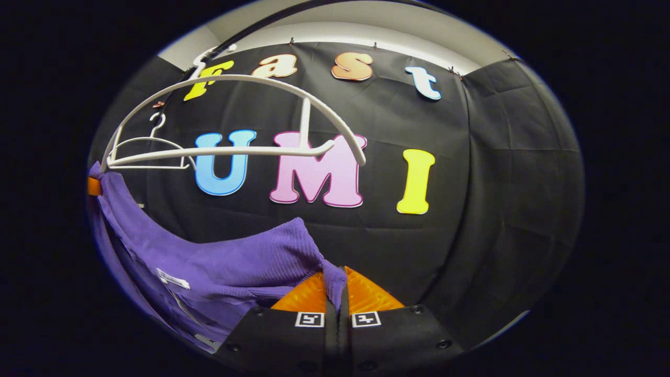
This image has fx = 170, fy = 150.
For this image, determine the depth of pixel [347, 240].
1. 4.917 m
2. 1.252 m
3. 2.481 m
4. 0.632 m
4.
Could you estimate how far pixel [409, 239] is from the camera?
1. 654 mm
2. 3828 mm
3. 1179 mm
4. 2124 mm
1.
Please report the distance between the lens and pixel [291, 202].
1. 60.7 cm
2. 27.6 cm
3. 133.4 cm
1.
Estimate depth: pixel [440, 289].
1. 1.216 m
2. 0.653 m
2.
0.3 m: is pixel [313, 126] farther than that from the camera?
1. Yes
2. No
1.
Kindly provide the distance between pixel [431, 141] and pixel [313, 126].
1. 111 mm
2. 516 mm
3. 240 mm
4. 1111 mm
2.
